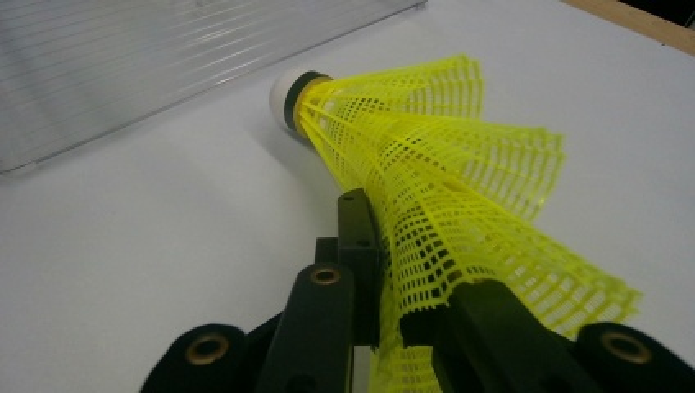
the spot at pixel (99, 289) to the cork at (282, 97) dist:
89 mm.
the cork at (282, 97) vs the spot at pixel (115, 326) closest:
The spot at pixel (115, 326).
the spot at pixel (400, 135) distance to camera:
87 mm.
depth at the spot at pixel (667, 167):
169 mm.
